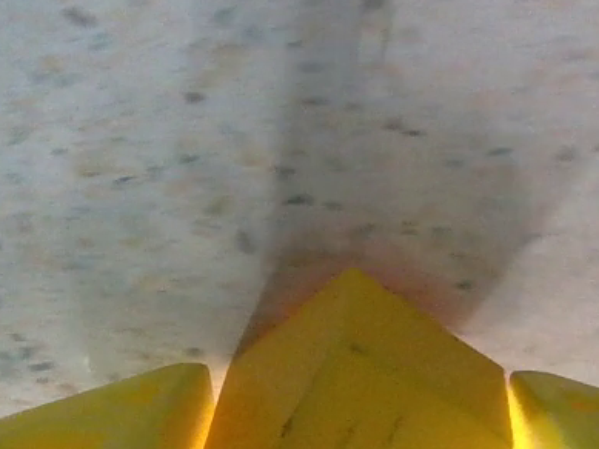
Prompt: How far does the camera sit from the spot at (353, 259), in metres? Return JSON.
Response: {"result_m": 0.093}

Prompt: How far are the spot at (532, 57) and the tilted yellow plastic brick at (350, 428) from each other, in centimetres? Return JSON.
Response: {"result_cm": 5.5}

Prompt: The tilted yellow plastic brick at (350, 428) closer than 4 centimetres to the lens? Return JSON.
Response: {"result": false}

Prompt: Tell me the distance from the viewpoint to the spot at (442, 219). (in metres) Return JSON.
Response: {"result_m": 0.091}

